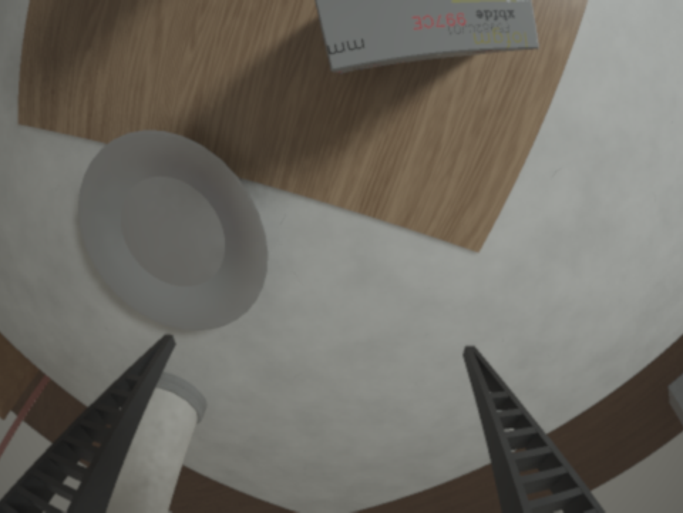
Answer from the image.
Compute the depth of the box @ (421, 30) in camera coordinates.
around 0.112 m
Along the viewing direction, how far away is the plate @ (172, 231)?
around 0.256 m
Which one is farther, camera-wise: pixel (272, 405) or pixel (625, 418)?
pixel (625, 418)
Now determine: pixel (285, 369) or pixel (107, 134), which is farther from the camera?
pixel (285, 369)
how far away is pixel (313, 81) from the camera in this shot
around 0.201 m
